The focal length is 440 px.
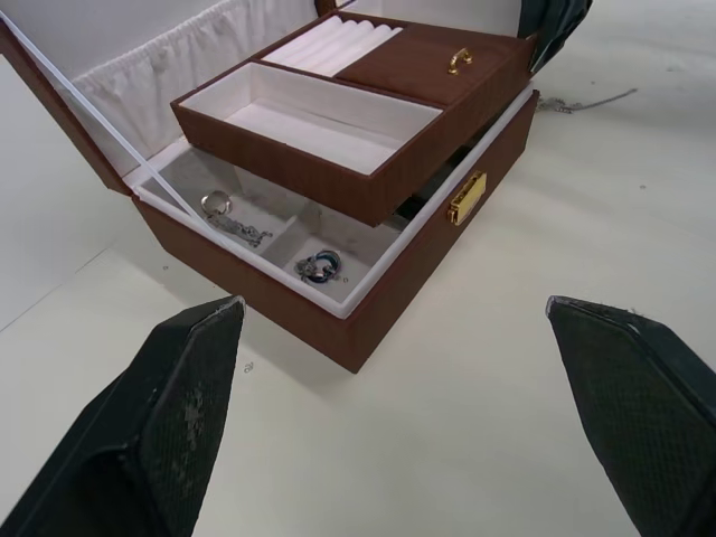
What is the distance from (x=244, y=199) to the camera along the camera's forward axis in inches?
12.86

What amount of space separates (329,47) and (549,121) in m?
0.187

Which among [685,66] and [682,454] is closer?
[682,454]

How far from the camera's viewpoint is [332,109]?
27.2cm

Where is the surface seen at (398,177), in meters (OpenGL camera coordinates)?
(0.020, 0.043, -0.211)

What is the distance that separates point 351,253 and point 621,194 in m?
0.193

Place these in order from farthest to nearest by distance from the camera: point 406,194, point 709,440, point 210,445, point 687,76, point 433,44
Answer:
point 687,76 → point 433,44 → point 406,194 → point 210,445 → point 709,440

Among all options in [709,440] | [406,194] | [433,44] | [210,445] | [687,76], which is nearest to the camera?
[709,440]

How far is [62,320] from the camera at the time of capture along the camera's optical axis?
28.3cm

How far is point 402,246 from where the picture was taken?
221 millimetres

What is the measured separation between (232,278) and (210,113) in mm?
115

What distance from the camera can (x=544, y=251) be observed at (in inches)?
11.06

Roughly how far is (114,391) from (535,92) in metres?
0.312

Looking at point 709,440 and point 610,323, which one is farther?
point 610,323

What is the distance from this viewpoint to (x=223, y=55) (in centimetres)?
30.5

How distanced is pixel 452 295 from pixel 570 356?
176mm

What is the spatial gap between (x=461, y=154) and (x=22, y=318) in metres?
0.306

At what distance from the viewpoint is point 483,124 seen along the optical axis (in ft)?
0.867

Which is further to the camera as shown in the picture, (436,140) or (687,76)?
(687,76)

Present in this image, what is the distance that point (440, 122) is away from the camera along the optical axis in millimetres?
220

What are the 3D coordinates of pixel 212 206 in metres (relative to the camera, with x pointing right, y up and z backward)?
(-0.103, 0.043, -0.311)

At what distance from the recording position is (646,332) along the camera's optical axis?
0.073 meters

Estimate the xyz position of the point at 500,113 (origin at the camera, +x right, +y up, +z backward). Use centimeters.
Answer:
(9.3, 10.0, -28.3)
